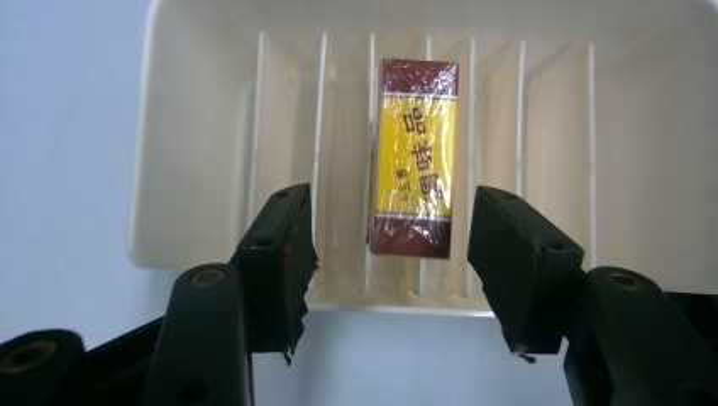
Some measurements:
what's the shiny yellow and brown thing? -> a small plastic-wrapped box
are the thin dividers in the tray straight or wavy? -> straight
Let me know the depth of the cream slotted tray near column 170, row 153. (Unit: cm) Round it. Answer in JSON. -> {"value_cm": 16}
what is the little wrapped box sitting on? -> the cream tray's dividers
